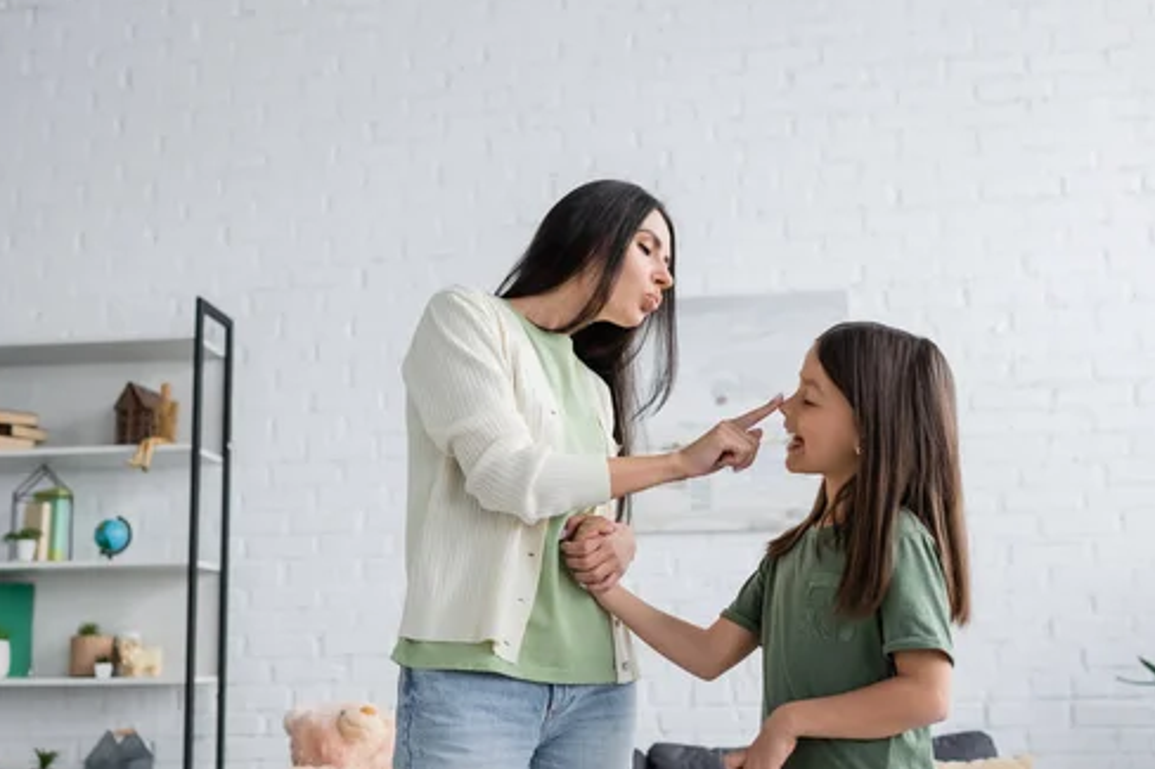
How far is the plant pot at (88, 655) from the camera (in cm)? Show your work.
Opposite edges: (69, 654), (113, 654)
True span ≈ 12.4 cm
Span in the image = 113 - 69 = 44 px
Focal length ≈ 1310 px
Distance = focal length × true span / span in the image = 1310 × 12.4 / 44 = 369.2 cm
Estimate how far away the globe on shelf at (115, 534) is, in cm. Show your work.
Opposite edges: (114, 516), (114, 558)
True span ≈ 12.0 cm
Span in the image = 558 - 516 = 42 px
Distance = focal length × true span / span in the image = 1310 × 12.0 / 42 = 374.3 cm
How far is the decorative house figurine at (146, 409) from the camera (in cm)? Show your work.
Opposite edges: (114, 412), (177, 412)
True span ≈ 18.3 cm
Span in the image = 177 - 114 = 63 px
Distance = focal length × true span / span in the image = 1310 × 18.3 / 63 = 380.5 cm
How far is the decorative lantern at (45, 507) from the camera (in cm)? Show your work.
Opposite edges: (44, 464), (40, 561)
True span ≈ 28.0 cm
Span in the image = √((44 - 40)² + (561 - 464)²) = 97 px
Distance = focal length × true span / span in the image = 1310 × 28.0 / 97 = 378.1 cm
